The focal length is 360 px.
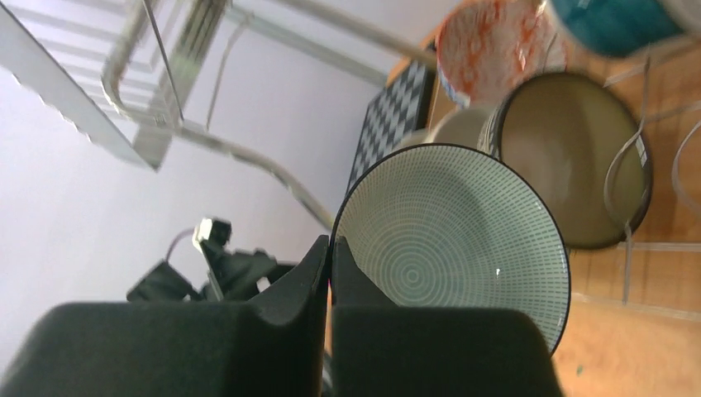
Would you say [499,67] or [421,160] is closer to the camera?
[421,160]

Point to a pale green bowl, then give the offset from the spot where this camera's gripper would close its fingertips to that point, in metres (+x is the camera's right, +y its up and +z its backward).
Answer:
(455, 240), offset (0.058, -0.002, -0.023)

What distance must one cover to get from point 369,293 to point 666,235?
9.87 inches

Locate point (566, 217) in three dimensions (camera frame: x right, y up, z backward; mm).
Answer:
(135, -13, -218)

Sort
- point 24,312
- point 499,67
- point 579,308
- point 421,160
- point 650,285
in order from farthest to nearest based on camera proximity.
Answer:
1. point 24,312
2. point 499,67
3. point 579,308
4. point 650,285
5. point 421,160

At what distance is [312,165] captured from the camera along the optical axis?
0.91m

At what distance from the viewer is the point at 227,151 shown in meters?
0.35

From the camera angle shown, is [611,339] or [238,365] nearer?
[238,365]

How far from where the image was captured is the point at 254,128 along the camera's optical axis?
879mm

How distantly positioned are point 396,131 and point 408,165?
0.55 metres

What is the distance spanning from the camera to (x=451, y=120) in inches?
10.57

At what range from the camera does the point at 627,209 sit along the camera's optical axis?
218 millimetres

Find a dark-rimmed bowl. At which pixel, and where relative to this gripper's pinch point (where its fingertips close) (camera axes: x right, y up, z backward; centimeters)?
(570, 158), offset (15.8, 4.5, -9.1)

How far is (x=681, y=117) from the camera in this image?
9.69 inches

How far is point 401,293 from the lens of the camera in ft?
0.55

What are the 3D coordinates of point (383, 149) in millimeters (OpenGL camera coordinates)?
(74, 97, -735)

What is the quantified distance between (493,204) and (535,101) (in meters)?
0.10

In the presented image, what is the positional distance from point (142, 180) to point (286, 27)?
505 millimetres

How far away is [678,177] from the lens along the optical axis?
235 mm
